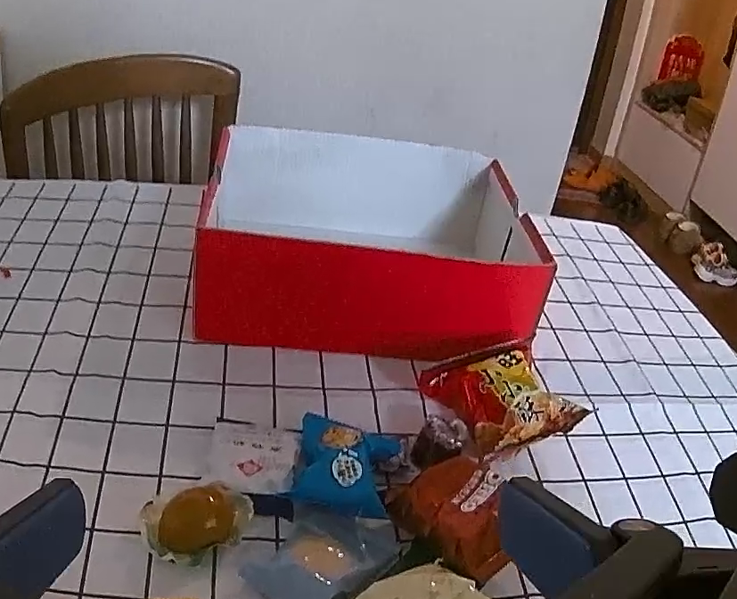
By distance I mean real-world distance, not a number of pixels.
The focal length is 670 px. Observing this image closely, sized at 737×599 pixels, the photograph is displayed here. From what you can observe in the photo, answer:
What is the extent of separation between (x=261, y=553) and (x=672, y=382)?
425 millimetres

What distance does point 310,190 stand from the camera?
68.1 cm

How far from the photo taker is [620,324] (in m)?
0.665

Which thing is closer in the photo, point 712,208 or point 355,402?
point 355,402

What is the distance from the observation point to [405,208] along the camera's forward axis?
705mm

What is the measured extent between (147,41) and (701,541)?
49.62 inches

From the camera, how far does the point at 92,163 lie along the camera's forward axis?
3.718 feet

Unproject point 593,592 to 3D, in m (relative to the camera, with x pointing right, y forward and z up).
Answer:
(0.030, 0.076, -0.037)

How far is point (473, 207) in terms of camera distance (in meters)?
0.708

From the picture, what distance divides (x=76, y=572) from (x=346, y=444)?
18.4 centimetres

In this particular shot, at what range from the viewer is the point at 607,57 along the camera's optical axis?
3.095m

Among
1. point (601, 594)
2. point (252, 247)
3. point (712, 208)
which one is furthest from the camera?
point (712, 208)

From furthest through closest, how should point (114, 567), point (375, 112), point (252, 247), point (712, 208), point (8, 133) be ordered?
point (712, 208), point (375, 112), point (8, 133), point (252, 247), point (114, 567)

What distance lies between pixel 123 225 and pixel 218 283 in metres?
0.227

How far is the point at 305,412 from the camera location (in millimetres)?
487

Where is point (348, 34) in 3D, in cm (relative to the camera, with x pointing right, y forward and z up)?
(-3.3, 130.6, 54.8)

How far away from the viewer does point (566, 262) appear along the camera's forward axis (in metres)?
0.752

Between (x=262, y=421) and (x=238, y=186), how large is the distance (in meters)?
0.291

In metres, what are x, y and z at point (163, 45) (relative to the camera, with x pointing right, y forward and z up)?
(-0.402, 1.235, 0.520)

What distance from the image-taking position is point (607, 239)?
0.823m

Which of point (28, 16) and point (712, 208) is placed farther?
point (712, 208)

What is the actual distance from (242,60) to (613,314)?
94.6 centimetres

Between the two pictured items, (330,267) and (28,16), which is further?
(28,16)
